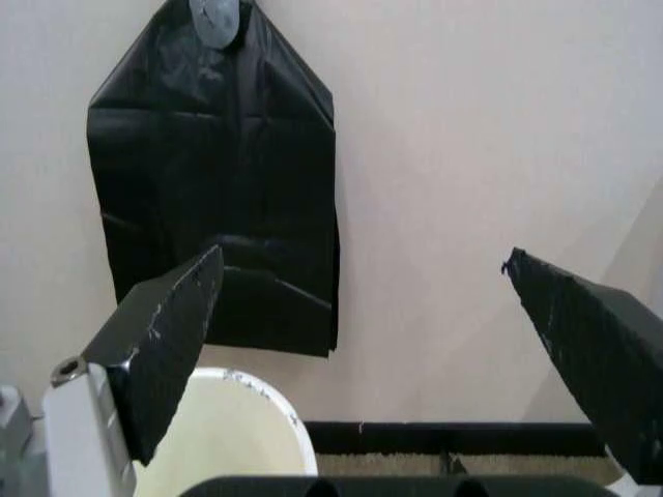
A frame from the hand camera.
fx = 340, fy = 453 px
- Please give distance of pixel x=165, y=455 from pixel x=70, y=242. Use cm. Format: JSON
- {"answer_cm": 33.5}
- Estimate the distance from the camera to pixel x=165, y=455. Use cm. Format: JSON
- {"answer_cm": 36.3}
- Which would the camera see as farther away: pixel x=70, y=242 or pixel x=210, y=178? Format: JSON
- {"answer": "pixel x=70, y=242"}
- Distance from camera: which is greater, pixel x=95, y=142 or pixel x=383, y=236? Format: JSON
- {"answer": "pixel x=383, y=236"}
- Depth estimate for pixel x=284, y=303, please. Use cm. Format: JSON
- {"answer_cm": 44.6}
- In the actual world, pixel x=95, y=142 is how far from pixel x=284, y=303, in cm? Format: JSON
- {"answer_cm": 27.4}
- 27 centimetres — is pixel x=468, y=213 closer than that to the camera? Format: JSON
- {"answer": false}
